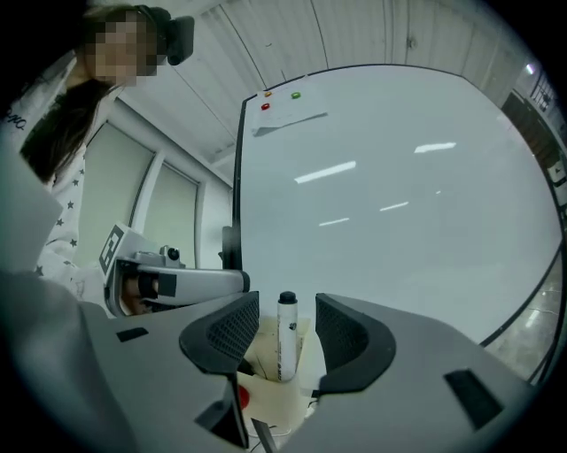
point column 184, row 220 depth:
62 inches
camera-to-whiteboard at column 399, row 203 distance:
7 inches
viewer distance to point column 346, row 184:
8 inches
